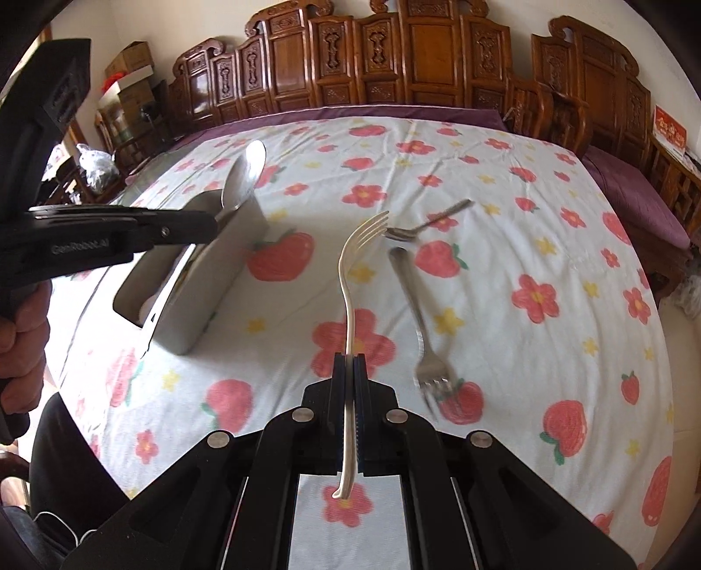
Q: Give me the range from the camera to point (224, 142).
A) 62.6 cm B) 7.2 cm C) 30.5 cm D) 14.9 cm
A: A)
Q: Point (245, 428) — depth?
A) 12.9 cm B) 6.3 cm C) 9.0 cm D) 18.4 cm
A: D)
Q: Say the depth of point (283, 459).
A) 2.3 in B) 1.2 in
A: A)
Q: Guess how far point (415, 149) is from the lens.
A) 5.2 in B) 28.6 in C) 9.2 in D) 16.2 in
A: D)
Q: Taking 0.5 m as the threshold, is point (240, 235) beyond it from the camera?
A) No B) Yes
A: A)
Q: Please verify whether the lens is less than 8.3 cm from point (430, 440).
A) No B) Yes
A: B)
